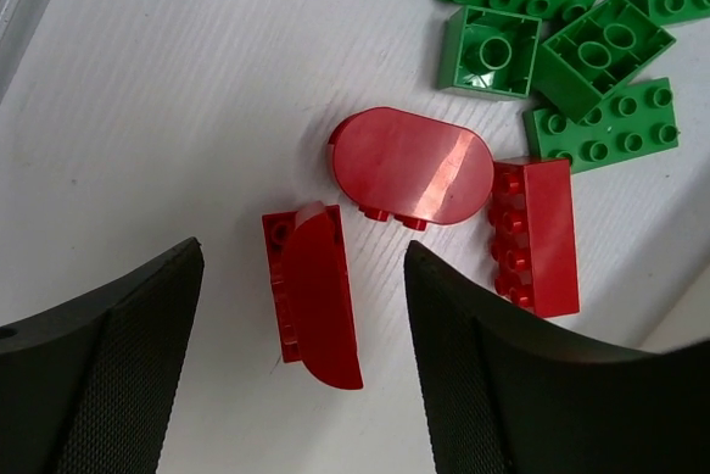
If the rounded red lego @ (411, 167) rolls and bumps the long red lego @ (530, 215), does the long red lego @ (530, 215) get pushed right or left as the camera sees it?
right
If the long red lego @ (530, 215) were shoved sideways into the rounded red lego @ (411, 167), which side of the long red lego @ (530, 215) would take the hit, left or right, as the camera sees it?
left
